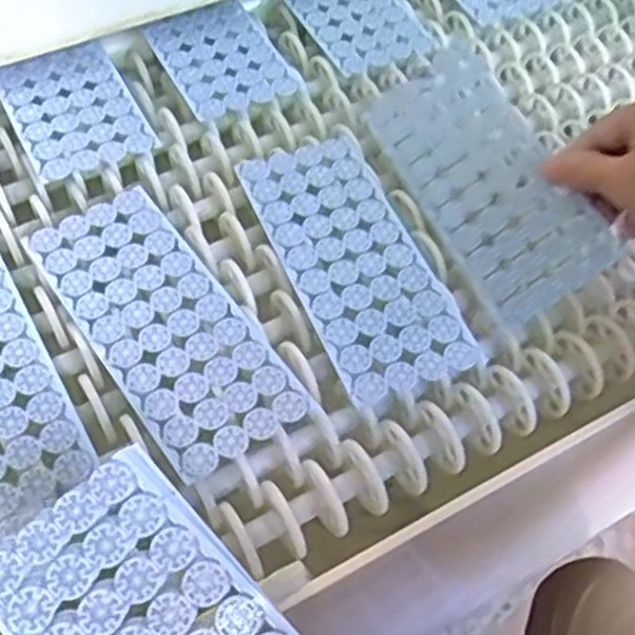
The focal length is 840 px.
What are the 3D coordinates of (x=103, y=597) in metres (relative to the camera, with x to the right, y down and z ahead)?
(-0.083, 0.109, 0.323)

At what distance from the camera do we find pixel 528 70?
627 mm

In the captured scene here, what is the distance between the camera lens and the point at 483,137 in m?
0.575

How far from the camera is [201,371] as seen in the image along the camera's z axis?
44.5cm

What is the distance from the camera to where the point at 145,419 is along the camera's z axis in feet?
1.402

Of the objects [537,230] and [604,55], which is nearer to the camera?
[537,230]

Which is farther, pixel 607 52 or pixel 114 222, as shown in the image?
pixel 607 52

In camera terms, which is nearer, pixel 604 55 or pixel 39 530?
pixel 39 530

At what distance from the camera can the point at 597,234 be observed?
466 millimetres

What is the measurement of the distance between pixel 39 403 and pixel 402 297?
8.08 inches

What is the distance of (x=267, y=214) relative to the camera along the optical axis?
51.4 cm

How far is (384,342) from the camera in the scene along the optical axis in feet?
1.508

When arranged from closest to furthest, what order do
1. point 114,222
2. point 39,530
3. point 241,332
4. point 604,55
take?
point 39,530
point 241,332
point 114,222
point 604,55

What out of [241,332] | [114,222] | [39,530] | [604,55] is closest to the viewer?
[39,530]

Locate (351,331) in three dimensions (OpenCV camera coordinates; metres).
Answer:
(0.019, 0.008, 0.463)

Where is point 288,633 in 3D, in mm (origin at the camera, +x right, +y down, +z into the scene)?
(-11, 124, 323)

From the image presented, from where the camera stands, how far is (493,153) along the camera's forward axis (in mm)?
556

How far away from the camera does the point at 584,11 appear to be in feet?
2.206

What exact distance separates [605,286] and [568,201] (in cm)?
5.8

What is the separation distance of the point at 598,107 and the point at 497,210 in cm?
15.8

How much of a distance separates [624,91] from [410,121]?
0.163 meters

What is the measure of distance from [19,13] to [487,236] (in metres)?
0.329

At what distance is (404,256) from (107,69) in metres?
0.259
